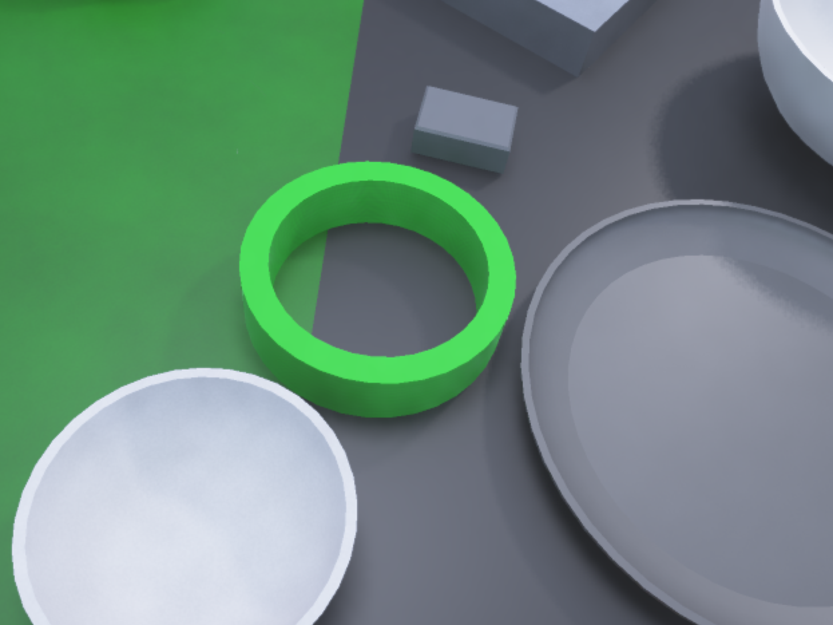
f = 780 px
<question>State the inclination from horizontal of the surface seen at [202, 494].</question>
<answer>0°</answer>
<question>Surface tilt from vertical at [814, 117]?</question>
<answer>22°</answer>
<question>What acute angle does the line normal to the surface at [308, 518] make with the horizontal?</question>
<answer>43°</answer>
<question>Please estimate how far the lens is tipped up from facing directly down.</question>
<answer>35°</answer>
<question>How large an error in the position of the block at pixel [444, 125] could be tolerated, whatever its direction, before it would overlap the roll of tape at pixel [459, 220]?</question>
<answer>0.031 metres</answer>
